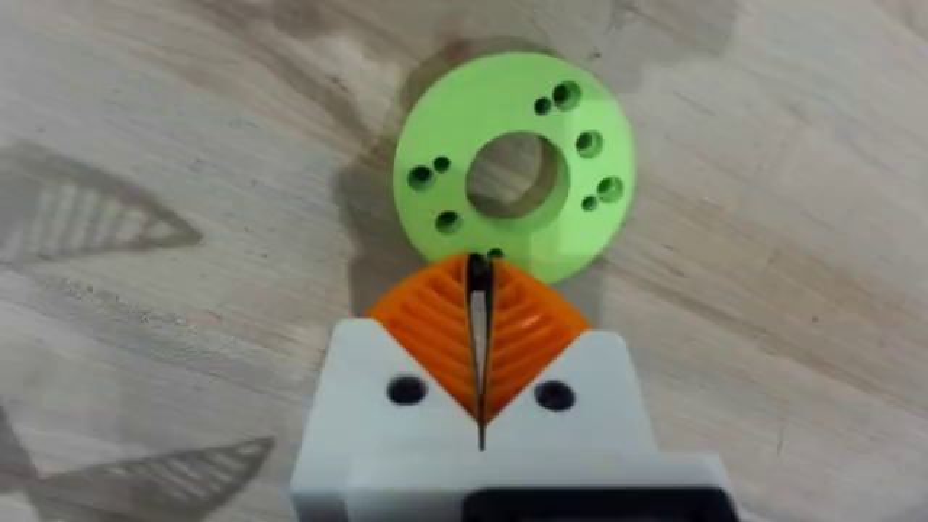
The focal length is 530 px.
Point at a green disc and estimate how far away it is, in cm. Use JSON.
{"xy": [514, 92], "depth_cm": 17.9}
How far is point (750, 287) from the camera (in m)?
0.24
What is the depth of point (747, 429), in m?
0.27
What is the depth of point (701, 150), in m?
0.21
